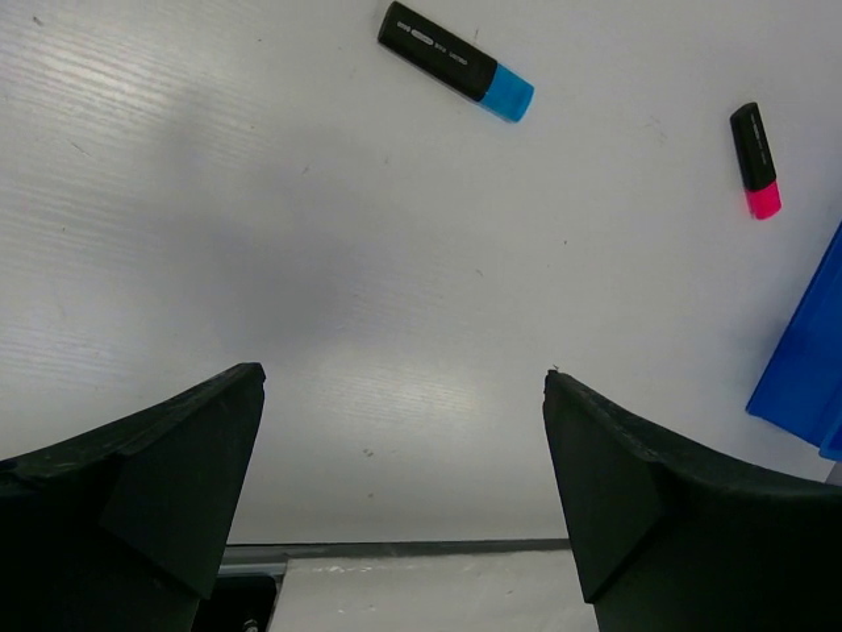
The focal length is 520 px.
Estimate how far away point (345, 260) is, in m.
0.338
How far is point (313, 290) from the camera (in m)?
0.336
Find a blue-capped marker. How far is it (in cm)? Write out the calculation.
Location: (419, 40)
Opposite edges: (443, 82), (467, 44)
Span in the image = √((467 − 443)² + (82 − 44)²) = 45 px
Physical span ≈ 2.5 cm
Depth = focal length × physical span ÷ span in the image = 520 × 2.5 ÷ 45 = 28.9 cm
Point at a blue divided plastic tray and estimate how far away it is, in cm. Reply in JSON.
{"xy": [796, 395], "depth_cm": 54.1}
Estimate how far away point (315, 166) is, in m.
0.311
